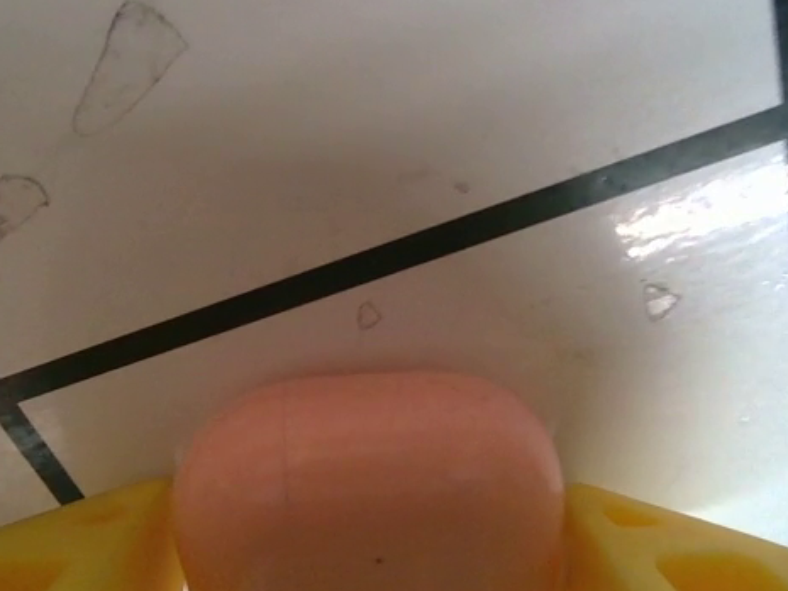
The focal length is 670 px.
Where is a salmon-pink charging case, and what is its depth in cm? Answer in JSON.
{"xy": [368, 520], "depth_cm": 6.8}
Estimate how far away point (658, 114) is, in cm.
7.1
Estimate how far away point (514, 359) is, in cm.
8.3
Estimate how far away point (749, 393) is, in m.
0.087
